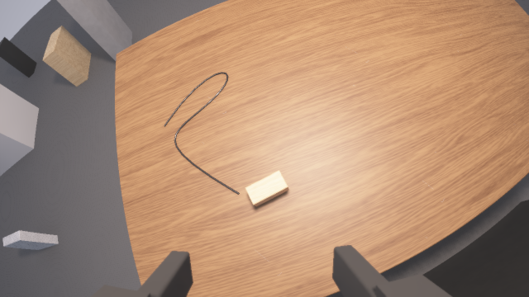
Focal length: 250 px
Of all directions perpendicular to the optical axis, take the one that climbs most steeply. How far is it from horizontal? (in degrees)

Roughly 21°

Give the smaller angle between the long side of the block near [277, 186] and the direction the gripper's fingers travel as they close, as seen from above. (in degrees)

Roughly 24°

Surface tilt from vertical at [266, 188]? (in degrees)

Roughly 90°

